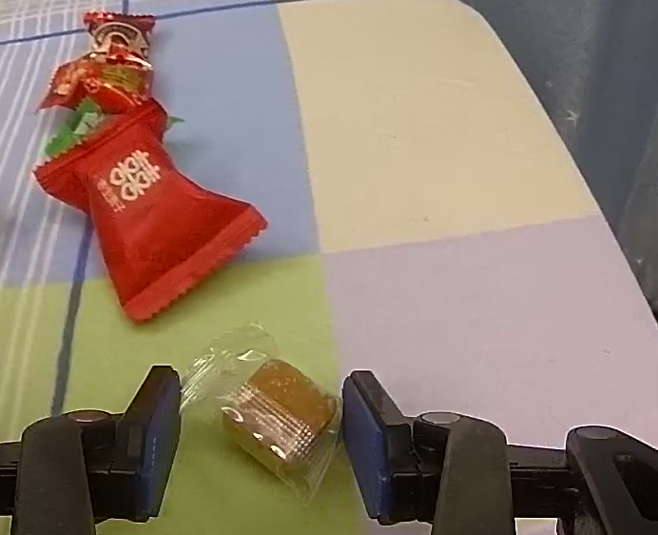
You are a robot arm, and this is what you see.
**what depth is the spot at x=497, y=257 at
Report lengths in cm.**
22.1cm.

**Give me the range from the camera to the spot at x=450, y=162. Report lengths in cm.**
25.4cm.

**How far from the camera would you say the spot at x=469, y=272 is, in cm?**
21.7cm.

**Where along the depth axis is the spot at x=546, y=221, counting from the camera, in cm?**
23.3cm.

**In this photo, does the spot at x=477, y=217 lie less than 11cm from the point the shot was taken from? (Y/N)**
N.

